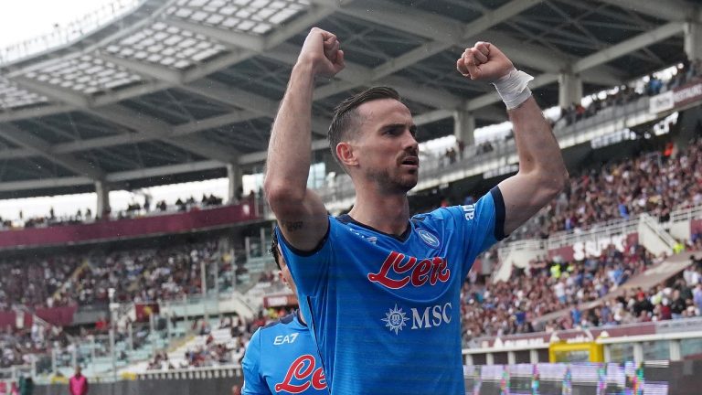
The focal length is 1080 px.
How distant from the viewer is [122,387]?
76.7 feet

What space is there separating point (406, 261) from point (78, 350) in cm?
4003

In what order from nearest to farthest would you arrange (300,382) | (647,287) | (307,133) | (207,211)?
(307,133) < (300,382) < (647,287) < (207,211)

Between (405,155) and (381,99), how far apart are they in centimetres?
25

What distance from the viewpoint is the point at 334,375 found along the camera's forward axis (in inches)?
143

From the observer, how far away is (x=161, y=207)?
58562 millimetres

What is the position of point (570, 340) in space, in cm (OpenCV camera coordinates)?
(349, 227, 1719)

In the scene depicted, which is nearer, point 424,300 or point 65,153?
point 424,300

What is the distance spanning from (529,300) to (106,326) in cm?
2640

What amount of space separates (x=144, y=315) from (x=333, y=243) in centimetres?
4529

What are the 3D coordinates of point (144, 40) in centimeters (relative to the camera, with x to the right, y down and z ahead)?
(-842, -640, 4419)

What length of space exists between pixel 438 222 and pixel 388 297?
21.7 inches

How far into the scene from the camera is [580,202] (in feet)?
113

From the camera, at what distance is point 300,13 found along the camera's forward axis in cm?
4041

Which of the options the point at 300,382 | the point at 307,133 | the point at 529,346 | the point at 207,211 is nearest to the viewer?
the point at 307,133

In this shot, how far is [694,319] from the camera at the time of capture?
13.5 m

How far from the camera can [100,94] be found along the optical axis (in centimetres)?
5184

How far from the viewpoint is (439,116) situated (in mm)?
48469

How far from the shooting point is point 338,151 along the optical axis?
3.91 meters

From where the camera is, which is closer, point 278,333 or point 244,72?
point 278,333

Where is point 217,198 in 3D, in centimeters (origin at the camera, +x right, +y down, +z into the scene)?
(-713, 7, 5759)

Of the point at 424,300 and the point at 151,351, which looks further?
the point at 151,351

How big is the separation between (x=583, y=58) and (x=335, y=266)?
38.8 metres
